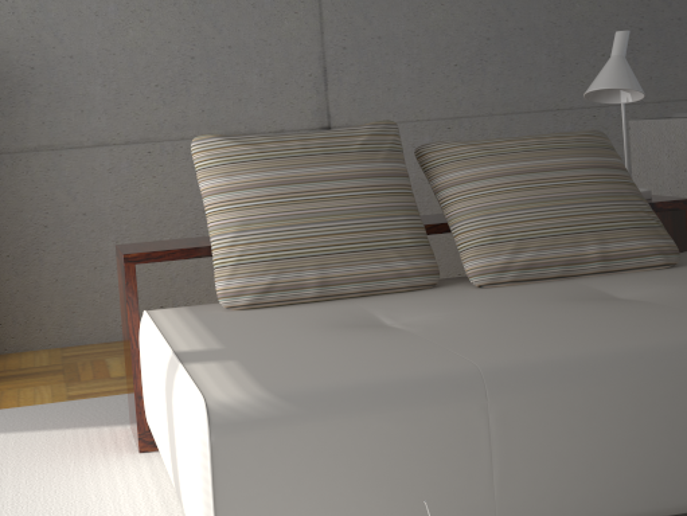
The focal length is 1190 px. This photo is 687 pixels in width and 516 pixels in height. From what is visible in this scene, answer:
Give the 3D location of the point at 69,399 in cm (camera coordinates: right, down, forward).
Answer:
(-120, 62, 523)

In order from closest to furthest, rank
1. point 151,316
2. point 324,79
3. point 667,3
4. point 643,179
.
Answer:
point 151,316 < point 643,179 < point 324,79 < point 667,3

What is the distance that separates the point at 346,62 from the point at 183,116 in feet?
3.26

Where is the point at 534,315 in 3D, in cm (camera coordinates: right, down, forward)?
(56, 16, 354)

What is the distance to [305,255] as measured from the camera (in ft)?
13.3

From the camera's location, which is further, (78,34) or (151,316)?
(78,34)

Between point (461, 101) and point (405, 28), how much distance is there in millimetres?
547

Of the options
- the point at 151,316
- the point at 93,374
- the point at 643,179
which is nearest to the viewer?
the point at 151,316

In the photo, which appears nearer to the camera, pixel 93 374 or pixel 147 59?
pixel 93 374

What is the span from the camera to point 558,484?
295 cm

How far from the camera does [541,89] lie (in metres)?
7.12

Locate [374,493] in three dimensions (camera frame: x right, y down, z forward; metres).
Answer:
(0.07, 0.55, 2.83)

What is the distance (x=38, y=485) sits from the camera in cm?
398

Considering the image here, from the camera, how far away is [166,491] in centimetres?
383

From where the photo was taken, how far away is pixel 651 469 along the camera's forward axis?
3005mm

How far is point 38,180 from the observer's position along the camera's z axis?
642cm

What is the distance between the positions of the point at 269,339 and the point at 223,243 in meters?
0.71

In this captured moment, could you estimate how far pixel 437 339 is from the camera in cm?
328

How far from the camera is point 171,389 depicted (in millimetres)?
3231

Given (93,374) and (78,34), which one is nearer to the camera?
(93,374)

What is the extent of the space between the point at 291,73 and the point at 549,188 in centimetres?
276

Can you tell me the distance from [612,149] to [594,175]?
27 centimetres

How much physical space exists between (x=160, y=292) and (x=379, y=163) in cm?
268
